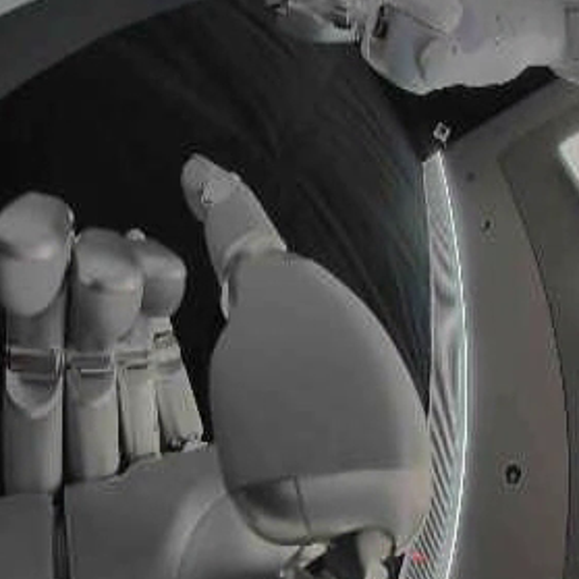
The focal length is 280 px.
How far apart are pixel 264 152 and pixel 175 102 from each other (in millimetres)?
371

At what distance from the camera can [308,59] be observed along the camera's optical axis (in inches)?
56.50

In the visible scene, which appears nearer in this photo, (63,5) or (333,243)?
(63,5)

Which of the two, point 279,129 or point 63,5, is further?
point 279,129

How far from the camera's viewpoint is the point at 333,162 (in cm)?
138.2

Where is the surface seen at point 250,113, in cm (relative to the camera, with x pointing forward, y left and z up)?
(99.6, 12.8, 54.4)

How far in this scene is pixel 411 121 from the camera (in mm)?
2665

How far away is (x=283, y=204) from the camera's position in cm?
104.4

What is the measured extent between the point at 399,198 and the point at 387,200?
0.901 ft

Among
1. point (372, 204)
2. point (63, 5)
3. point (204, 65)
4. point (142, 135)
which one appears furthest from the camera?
point (372, 204)

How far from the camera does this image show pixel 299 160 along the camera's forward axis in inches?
46.22

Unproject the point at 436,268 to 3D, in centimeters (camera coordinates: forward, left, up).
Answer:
(238.7, -131.4, 13.8)

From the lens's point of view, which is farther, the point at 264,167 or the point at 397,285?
the point at 397,285

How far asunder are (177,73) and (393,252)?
1458 mm

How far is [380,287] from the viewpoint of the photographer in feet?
5.078

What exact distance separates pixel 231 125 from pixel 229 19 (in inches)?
20.09

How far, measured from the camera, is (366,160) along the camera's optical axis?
5.580 feet

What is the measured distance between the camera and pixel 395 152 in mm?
2200

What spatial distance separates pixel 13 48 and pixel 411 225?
7.815 ft

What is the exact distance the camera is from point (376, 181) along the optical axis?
1.756 m

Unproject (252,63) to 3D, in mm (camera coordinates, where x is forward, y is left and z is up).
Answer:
(1068, 118, 785)

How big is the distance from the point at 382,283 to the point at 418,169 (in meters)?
1.667

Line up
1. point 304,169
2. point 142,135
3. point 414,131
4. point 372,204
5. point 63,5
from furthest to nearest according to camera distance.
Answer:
point 414,131 > point 372,204 > point 304,169 > point 142,135 > point 63,5
